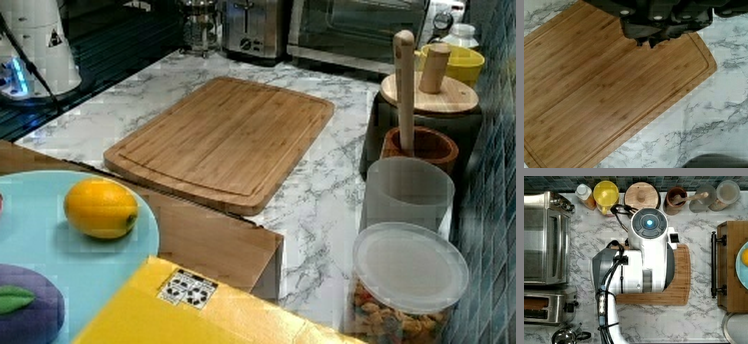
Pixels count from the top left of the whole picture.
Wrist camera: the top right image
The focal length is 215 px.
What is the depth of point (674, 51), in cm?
43.6
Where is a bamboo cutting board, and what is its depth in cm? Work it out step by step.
Position in the image: (597, 94)
Edges: (555, 17), (634, 133)
Apparent size = √((634 − 555)² + (133 − 17)²) = 140 px
Actual size ≈ 29.2 cm
Distance from the camera = focal length × actual size / apparent size = 215 × 29.2 / 140 = 44.8 cm
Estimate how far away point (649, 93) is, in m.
0.42
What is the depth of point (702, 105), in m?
0.42
